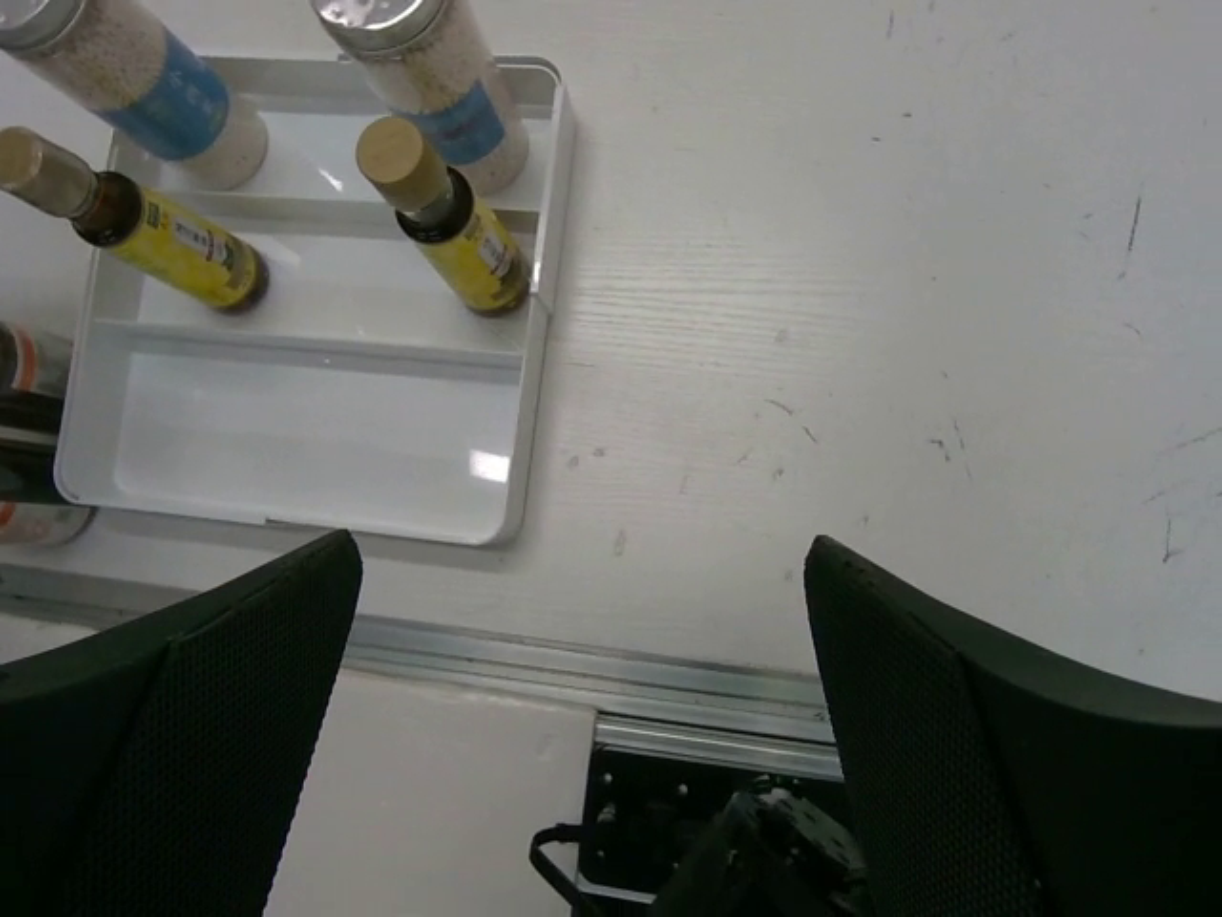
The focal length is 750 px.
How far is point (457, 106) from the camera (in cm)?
35.3
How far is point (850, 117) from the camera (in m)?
0.418
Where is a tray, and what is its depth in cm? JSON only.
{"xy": [363, 405], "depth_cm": 43.6}
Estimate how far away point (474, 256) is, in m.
0.353
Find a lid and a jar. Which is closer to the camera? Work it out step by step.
Lid: pixel (396, 161), depth ≈ 28.3 cm
Jar: pixel (422, 52), depth ≈ 31.4 cm
Depths: 28.3 < 31.4
Answer: lid
